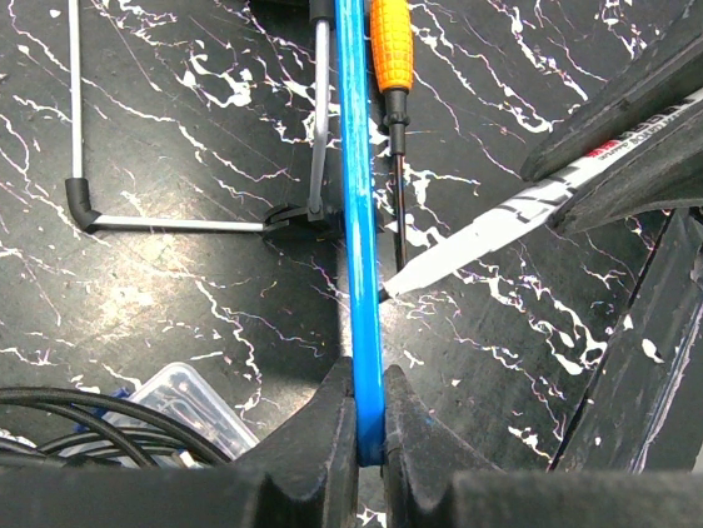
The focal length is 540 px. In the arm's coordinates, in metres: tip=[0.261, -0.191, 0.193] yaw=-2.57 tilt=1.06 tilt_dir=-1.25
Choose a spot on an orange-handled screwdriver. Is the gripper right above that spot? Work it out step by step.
Orange-handled screwdriver: at (390, 53)
Spot straight below the gripper: (251, 372)
Offset right in the picture ≈ 0.075 m
Offset up in the picture ≈ 0.200 m
Picture right, in the arm's axes = (cos(yaw), sin(yaw)) = (cos(-2.57), sin(-2.57)) = (-0.841, -0.541)
Picture up, in the arm's axes = (-sin(yaw), cos(yaw)) = (0.541, -0.841)
Move = offset right · picture right + offset up · picture up = 0.075 · (-0.841, -0.541) + 0.200 · (0.541, -0.841) = (0.045, -0.209) m
Target = tip + move = (0.261, -0.191) + (0.045, -0.209) = (0.306, -0.400) m
Length of the move = √(0.045² + (-0.209)²) = 0.214 m
Lined up (within 0.02 m)? 0.214 ≥ 0.02, so no
